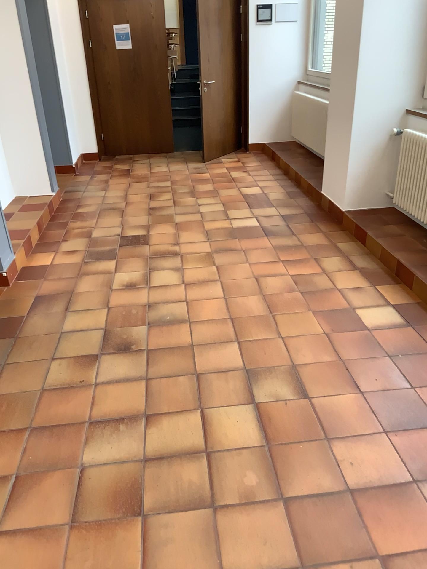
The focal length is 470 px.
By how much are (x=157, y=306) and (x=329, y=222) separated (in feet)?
6.47

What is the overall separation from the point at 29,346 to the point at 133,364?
2.09 feet

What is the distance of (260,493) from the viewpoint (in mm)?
1720

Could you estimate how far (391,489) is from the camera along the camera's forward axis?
5.65 feet

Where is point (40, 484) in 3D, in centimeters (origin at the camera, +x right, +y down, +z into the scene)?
(-65, 78, 178)

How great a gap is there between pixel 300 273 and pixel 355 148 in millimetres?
1314

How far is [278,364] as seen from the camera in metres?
2.41

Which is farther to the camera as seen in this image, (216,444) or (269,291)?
(269,291)

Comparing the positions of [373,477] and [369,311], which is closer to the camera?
[373,477]

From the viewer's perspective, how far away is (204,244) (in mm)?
3854

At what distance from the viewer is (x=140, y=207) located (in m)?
4.75

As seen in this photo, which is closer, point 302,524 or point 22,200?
point 302,524

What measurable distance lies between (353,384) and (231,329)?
0.77 m

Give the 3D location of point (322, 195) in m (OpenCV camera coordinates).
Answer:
(1.08, -0.81, 4.64)

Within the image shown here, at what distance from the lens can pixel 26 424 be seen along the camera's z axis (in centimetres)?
207

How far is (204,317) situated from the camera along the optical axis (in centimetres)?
284

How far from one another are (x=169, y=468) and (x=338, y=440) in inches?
27.2

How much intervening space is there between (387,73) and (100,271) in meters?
2.68

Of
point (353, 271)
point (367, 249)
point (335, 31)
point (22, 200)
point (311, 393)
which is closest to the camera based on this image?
point (311, 393)

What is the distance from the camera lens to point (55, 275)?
11.3ft

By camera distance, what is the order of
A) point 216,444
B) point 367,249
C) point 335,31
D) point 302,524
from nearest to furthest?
1. point 302,524
2. point 216,444
3. point 367,249
4. point 335,31

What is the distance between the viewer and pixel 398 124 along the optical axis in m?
3.86

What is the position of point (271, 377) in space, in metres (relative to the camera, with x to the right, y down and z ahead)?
(0.29, 0.49, 2.31)
